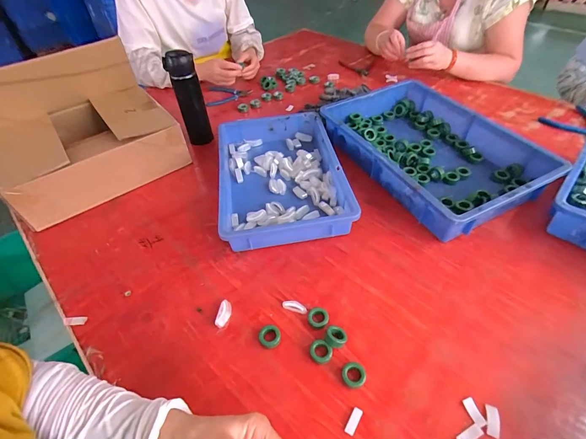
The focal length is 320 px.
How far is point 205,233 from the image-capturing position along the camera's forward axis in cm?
60.8

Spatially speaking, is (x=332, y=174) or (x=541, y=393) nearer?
(x=541, y=393)

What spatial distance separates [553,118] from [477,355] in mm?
746

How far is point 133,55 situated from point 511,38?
1.143 m

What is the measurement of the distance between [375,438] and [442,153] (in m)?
0.614

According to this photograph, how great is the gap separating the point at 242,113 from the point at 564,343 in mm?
850

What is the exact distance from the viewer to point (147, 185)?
72.5cm

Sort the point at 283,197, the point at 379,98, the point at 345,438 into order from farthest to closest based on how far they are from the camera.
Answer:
the point at 379,98, the point at 283,197, the point at 345,438

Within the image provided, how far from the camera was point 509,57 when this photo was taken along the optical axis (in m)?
0.969

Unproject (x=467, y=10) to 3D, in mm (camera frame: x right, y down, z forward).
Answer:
(556, -665, 1028)

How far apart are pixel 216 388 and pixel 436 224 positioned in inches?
16.78

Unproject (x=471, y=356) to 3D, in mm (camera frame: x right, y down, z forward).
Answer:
(242, 187, 439)

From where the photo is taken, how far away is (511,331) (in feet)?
1.504

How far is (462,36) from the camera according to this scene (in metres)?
1.088

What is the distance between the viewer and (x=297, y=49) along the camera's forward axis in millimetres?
1210

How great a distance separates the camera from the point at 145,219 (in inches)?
25.27

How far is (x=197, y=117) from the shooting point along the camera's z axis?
0.840m

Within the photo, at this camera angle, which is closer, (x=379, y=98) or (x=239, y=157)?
(x=239, y=157)

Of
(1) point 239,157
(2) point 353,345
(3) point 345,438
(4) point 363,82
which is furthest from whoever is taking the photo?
(4) point 363,82

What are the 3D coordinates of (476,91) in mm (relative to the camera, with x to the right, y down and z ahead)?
(531, -372, 937)

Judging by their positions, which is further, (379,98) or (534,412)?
(379,98)

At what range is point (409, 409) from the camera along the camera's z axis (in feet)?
1.324

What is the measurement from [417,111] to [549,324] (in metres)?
0.587
